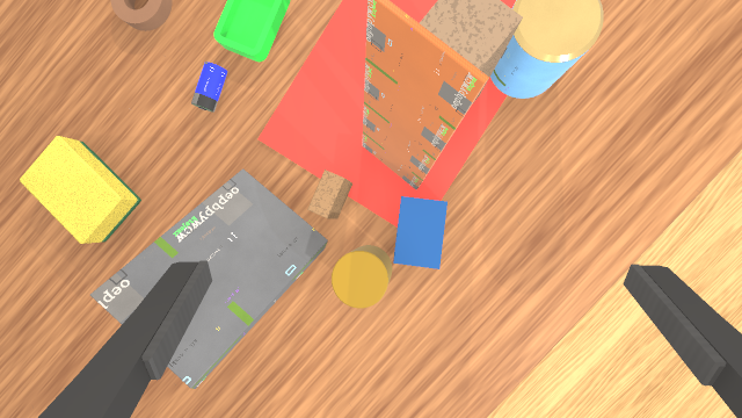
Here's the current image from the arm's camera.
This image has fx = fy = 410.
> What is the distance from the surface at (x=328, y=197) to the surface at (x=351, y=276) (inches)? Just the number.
3.2
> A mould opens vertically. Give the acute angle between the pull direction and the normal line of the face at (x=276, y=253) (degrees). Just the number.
30
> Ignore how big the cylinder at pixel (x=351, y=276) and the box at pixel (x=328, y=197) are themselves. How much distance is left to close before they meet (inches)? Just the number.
1.6
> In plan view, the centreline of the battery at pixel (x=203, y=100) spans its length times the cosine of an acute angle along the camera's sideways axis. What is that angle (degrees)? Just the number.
71
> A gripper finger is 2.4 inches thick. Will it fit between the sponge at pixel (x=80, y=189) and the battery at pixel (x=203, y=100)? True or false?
true
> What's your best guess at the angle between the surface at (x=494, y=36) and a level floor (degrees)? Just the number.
0
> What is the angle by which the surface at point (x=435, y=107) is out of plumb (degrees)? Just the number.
12
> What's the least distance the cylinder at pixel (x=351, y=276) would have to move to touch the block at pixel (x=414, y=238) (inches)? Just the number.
0.2
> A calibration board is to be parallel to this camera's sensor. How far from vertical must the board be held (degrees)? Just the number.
84
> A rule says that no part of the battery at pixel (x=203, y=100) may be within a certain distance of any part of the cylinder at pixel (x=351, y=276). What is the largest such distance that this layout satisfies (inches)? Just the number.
8.9
